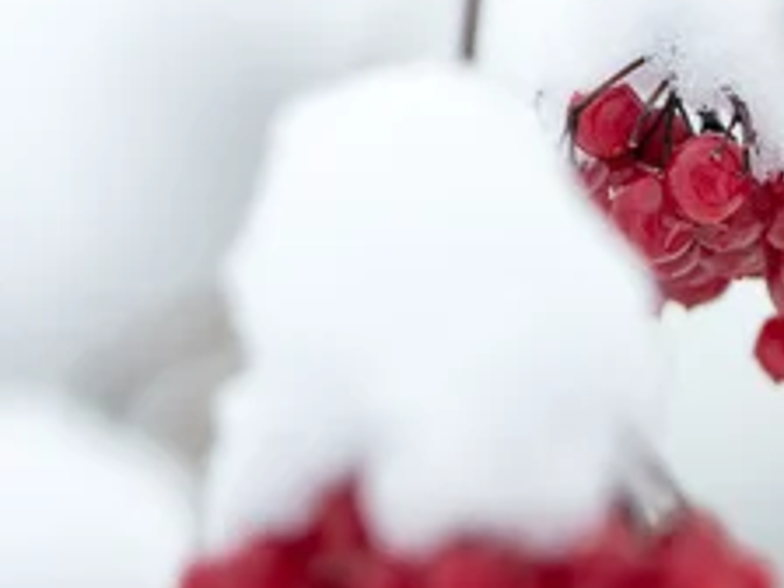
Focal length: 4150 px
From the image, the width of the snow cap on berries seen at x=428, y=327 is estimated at 55 mm.
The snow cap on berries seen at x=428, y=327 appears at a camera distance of 490 mm.
